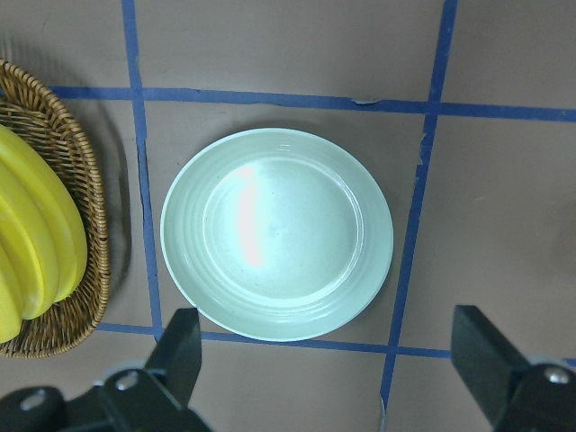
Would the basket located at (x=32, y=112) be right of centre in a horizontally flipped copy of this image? yes
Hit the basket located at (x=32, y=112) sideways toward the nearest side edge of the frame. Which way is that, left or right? left
